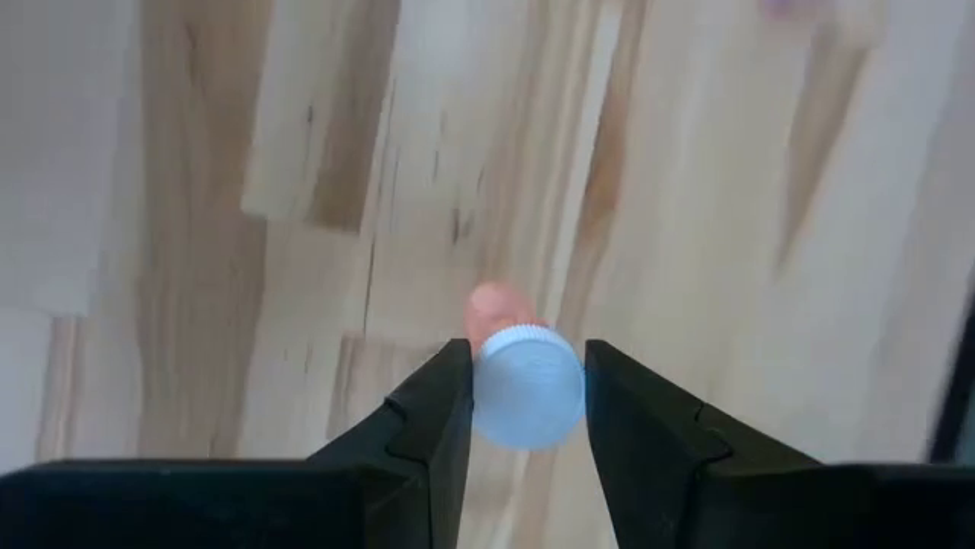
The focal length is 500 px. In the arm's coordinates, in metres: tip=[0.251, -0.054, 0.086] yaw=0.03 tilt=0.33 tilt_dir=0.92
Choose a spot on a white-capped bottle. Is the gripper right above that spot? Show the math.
White-capped bottle: at (526, 386)
Going straight down, the gripper lands at: (517, 348)
Offset right in the image ≈ 0.002 m
Offset up in the image ≈ -0.010 m
Image right, in the arm's axes = (cos(yaw), sin(yaw)) = (cos(0.03), sin(0.03)) = (1.000, 0.030)
Image up, in the arm's axes = (-sin(yaw), cos(yaw)) = (-0.030, 1.000)
Move = offset right * image right + offset up * image up = 0.002 * (1.000, 0.030) + (-0.010) * (-0.030, 1.000) = (0.002, -0.010) m
Target = tip + move = (0.251, -0.054) + (0.002, -0.010) = (0.253, -0.064) m
Length of the move = sqrt(0.002^2 + (-0.010)^2) = 0.010 m
Lined up (within 0.02 m)? 0.010 < 0.02, so yes
